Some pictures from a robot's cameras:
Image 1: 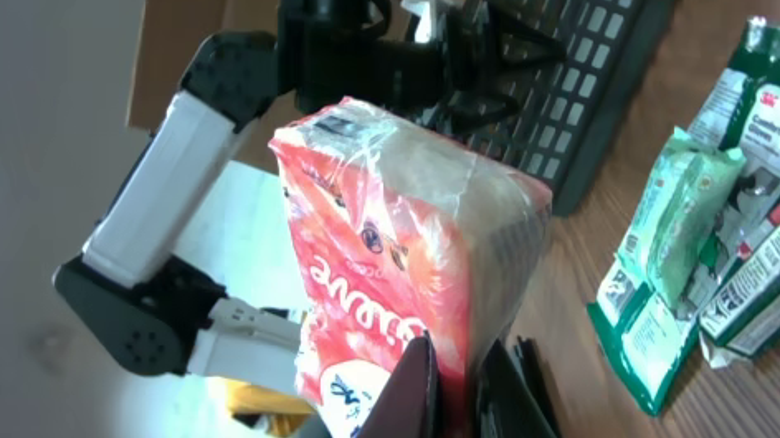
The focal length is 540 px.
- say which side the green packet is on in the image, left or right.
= right
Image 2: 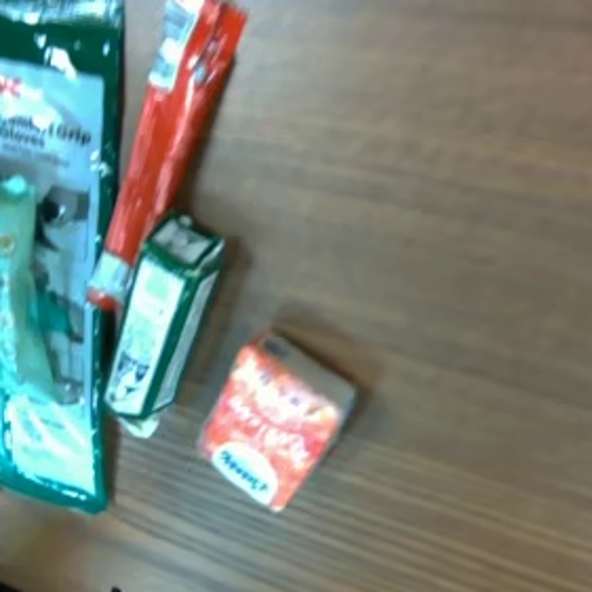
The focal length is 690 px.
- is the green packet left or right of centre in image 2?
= left
